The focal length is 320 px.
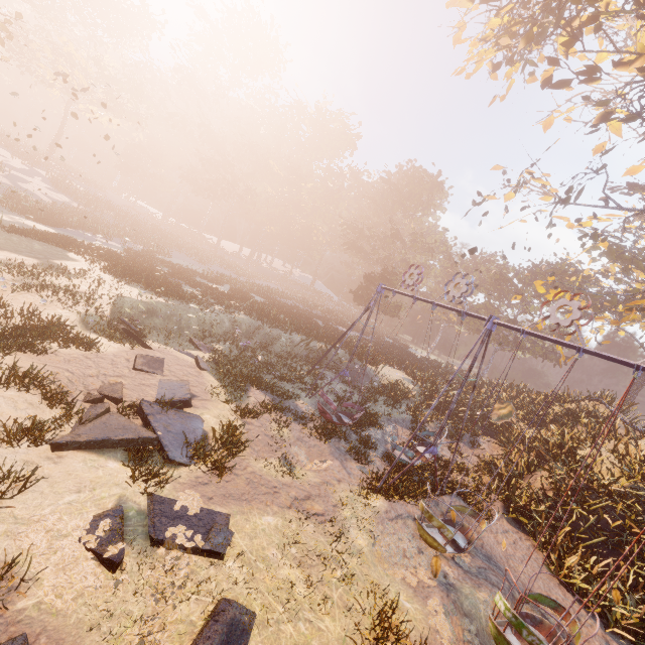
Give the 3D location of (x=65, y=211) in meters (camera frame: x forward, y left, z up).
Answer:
(35.53, 28.37, 12.27)

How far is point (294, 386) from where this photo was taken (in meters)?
15.9

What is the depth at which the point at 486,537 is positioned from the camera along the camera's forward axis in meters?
9.99

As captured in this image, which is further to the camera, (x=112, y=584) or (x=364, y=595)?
(x=364, y=595)

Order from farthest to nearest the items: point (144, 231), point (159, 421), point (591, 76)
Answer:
1. point (144, 231)
2. point (591, 76)
3. point (159, 421)

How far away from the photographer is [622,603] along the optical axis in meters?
8.23

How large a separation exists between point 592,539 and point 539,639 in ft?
24.9

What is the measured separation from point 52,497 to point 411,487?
9293mm

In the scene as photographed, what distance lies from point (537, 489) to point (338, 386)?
10188mm

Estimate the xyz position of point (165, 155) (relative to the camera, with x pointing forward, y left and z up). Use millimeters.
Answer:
(57625, 28002, 29803)

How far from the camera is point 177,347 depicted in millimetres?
14805

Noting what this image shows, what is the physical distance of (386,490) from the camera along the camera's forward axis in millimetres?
10000

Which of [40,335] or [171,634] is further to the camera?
[40,335]

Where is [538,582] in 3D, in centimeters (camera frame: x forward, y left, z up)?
(876, -587, -705)

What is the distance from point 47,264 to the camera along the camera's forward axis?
1688 cm

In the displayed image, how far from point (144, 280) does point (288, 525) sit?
666 inches

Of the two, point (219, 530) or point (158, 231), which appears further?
point (158, 231)

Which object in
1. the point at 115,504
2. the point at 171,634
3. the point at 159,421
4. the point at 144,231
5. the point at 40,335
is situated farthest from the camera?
the point at 144,231

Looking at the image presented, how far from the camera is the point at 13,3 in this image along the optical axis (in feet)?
234

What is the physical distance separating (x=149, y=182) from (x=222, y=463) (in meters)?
69.5

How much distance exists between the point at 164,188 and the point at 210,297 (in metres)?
49.0

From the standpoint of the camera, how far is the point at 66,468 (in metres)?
6.33

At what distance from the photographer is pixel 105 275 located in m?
18.4
